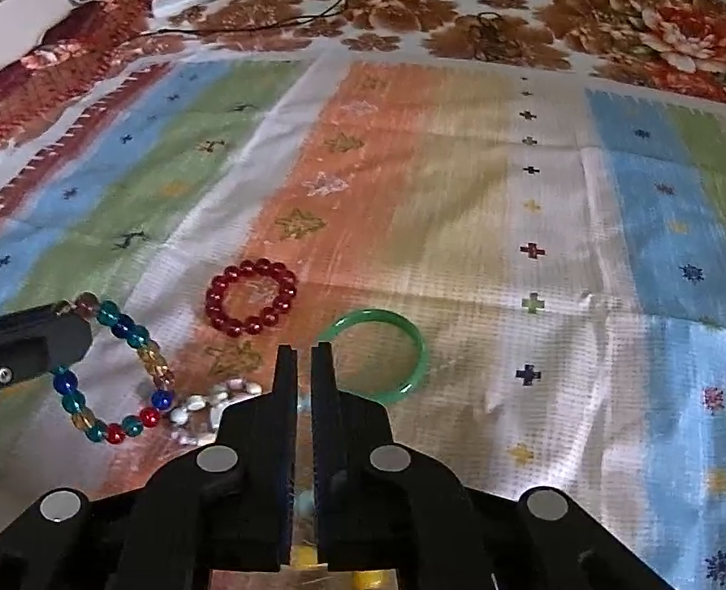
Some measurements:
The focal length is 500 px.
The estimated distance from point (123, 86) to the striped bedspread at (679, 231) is 75 cm.
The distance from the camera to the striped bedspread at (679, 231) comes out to 38 cm.
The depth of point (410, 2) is 77 cm.
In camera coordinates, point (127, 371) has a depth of 31 cm.
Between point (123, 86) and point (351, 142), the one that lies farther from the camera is point (123, 86).
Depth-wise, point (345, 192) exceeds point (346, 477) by 36 cm.
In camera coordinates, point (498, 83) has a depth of 58 cm.
